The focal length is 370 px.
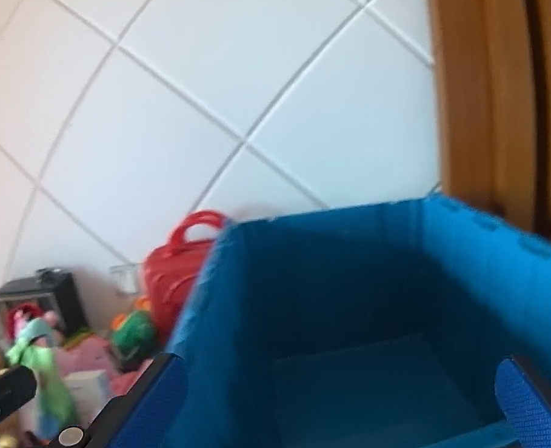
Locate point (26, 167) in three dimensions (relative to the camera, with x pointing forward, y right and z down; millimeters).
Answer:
(864, -698, -164)

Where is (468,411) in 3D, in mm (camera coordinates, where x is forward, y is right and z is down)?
(481, 297, 299)

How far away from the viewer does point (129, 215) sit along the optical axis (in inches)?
34.94

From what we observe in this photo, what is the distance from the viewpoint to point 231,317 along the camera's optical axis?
1.479ft

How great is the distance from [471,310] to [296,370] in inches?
13.94

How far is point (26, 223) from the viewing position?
0.90 metres

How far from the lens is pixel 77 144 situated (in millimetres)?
848

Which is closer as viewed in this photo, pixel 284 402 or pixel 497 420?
pixel 497 420

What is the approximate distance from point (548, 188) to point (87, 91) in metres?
1.13

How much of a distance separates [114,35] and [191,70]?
0.23m

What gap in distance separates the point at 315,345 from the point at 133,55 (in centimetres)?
77.9

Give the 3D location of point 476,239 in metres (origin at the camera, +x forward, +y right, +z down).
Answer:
(0.491, 0.291, 0.020)

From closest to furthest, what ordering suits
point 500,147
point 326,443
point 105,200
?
1. point 326,443
2. point 500,147
3. point 105,200

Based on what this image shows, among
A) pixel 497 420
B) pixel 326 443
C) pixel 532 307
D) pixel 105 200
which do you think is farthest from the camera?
pixel 105 200

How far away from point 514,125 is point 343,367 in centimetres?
60.9

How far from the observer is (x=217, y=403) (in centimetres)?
30.3

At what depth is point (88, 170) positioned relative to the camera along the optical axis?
863 millimetres

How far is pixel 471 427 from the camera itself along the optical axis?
1.468 feet

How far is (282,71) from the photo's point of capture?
2.594ft

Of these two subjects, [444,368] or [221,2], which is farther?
[221,2]

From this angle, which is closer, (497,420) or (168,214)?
(497,420)

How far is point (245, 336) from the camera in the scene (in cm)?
50.6

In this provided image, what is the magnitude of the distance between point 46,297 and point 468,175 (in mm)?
1048
